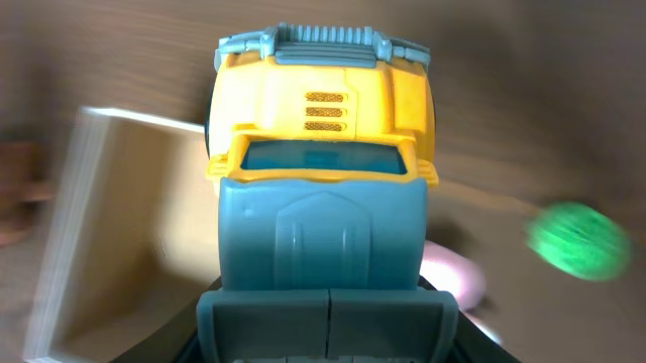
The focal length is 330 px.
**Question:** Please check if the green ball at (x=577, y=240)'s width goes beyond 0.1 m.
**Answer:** No

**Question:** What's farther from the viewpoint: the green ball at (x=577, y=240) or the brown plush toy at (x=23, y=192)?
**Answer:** I think the brown plush toy.

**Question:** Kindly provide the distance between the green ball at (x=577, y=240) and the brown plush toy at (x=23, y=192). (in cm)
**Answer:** They're about 52.1 cm apart.

